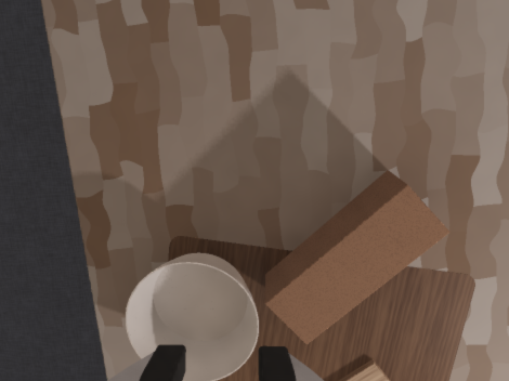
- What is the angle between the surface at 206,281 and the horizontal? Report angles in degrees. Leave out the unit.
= 0
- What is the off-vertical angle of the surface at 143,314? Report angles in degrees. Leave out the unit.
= 14
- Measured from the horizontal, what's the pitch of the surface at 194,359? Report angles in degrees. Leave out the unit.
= 76
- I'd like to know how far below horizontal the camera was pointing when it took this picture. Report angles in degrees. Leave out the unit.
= 77
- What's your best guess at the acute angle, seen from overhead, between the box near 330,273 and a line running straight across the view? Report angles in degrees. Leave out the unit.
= 44
